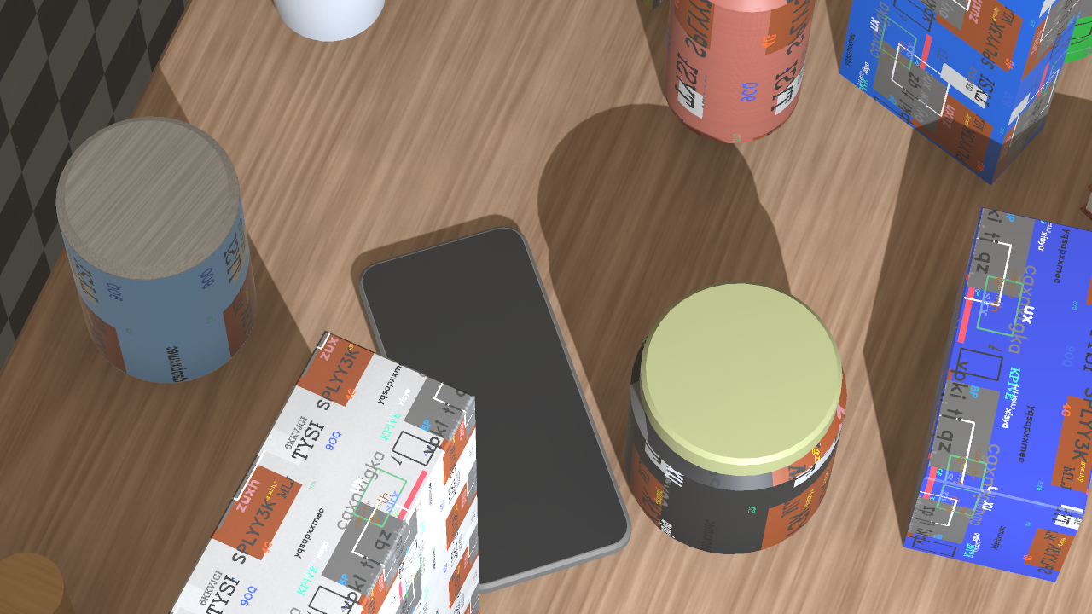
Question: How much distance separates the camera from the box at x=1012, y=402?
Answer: 1.3 m.

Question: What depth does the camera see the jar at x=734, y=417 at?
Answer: 1.3 m.

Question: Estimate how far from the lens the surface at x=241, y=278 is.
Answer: 1.4 m.

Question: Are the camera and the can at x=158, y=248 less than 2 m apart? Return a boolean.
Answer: True

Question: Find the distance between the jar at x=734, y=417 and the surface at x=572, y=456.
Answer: 0.1 m.

